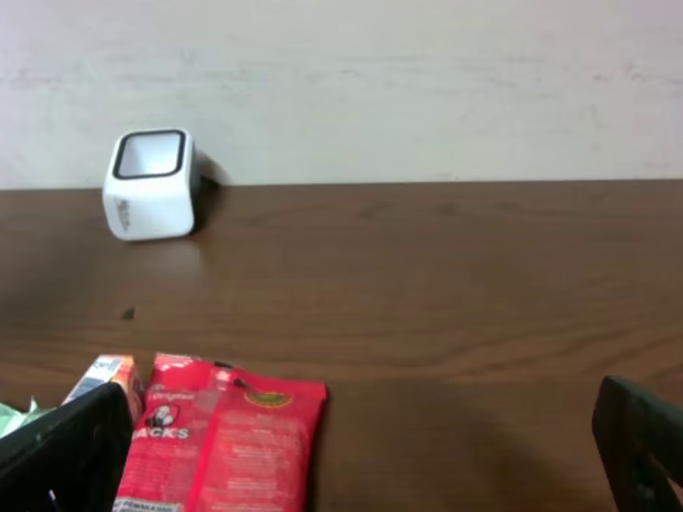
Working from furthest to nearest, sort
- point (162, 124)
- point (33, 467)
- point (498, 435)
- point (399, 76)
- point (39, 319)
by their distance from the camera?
point (162, 124) > point (399, 76) > point (39, 319) > point (498, 435) > point (33, 467)

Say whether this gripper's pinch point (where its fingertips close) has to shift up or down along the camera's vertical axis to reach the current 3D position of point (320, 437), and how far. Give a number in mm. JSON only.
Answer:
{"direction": "down", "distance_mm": 76}

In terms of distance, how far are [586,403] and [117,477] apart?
0.946 feet

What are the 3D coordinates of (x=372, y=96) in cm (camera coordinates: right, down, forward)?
(3.7, -19.4, 55.6)

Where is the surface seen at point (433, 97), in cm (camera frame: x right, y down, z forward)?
(11.1, -19.2, 55.3)

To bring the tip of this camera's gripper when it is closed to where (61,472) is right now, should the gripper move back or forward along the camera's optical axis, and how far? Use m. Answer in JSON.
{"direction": "back", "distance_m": 0.020}

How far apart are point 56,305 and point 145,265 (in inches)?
3.31

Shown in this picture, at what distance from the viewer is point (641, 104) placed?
0.54m

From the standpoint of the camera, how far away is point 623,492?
0.09 metres

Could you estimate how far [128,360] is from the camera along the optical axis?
10.80 inches

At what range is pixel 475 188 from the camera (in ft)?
1.91

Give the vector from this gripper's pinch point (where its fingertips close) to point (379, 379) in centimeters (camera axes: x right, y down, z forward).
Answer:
(2.4, 5.1, 22.4)

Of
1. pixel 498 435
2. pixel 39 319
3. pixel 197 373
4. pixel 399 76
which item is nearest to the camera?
pixel 498 435

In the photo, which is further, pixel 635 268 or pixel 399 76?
pixel 399 76

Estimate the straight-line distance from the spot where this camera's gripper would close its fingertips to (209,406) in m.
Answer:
0.19

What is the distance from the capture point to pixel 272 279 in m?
0.43

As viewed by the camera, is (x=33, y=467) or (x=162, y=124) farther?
(x=162, y=124)

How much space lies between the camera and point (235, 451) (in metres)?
0.23

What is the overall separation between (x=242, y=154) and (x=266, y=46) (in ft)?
0.45

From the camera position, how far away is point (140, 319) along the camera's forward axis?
38.7 centimetres

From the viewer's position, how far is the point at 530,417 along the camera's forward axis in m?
0.28

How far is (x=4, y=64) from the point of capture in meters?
0.56

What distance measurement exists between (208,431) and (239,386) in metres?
0.05

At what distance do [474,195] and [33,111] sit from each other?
565 millimetres

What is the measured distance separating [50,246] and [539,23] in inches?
23.18

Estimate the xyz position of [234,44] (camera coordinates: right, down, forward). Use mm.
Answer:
(-124, -245, 535)

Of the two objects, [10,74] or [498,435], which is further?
[10,74]
